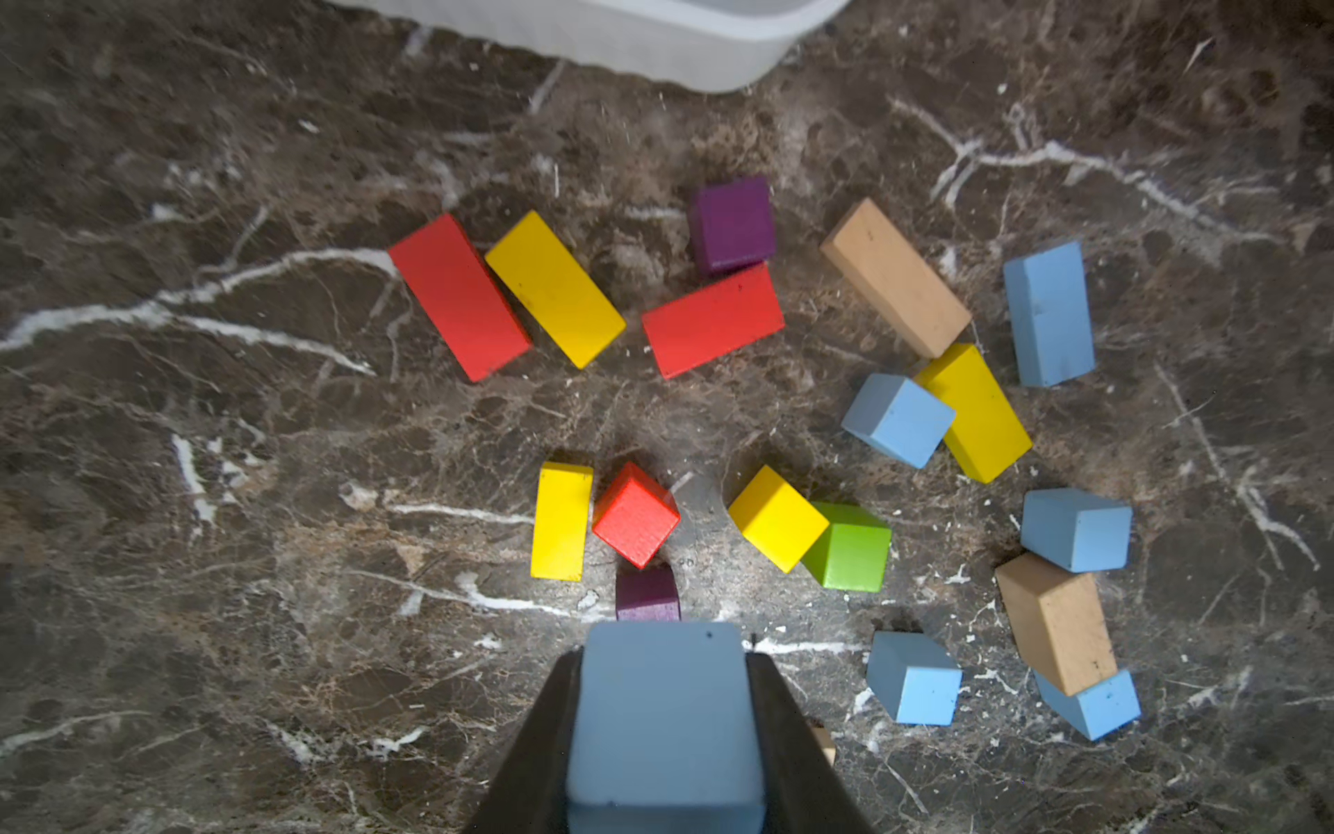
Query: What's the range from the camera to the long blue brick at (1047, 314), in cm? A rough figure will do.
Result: It's roughly 22 cm from the lens.
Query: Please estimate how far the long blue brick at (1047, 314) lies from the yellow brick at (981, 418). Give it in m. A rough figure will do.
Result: The distance is about 0.06 m.
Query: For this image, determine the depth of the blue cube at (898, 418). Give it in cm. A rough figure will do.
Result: Around 21 cm.
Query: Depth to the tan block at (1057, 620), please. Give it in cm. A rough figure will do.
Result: The tan block at (1057, 620) sits about 23 cm away.
